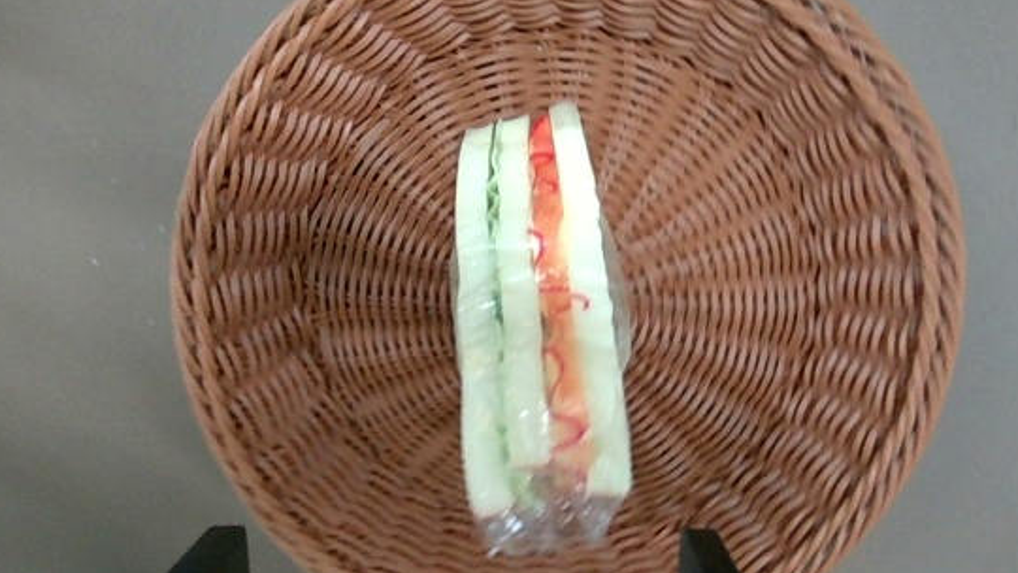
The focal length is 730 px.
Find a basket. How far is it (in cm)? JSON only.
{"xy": [764, 259], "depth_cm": 30.1}
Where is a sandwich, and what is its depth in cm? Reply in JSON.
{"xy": [540, 332], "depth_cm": 22.3}
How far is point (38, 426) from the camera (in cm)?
34.8
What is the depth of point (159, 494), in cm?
35.4
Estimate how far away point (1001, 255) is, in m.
0.314
